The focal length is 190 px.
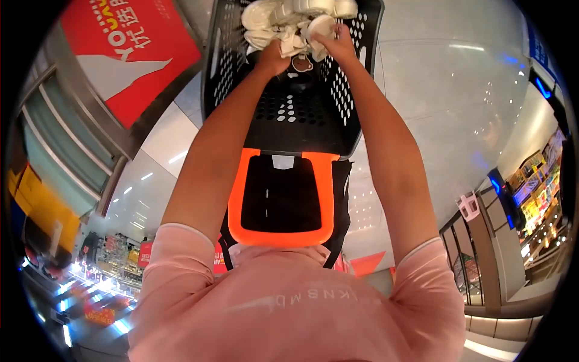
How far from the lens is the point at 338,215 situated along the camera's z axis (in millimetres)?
523

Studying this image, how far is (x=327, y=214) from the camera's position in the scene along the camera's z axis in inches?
16.13

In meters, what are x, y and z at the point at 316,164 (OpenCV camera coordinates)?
(0.067, -0.046, 0.473)

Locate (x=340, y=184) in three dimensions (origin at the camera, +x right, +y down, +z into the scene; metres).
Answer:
(0.153, 0.007, 0.557)

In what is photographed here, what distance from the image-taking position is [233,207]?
373 millimetres

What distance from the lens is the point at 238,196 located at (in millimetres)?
384

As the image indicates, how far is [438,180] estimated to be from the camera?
6.677ft

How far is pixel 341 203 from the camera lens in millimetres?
542

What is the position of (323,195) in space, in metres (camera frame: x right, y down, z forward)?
(0.078, 0.033, 0.432)

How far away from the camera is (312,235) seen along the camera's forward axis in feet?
1.253

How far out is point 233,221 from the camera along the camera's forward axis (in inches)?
14.35

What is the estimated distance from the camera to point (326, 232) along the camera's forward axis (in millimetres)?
390

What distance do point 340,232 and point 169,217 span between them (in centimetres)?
44.6
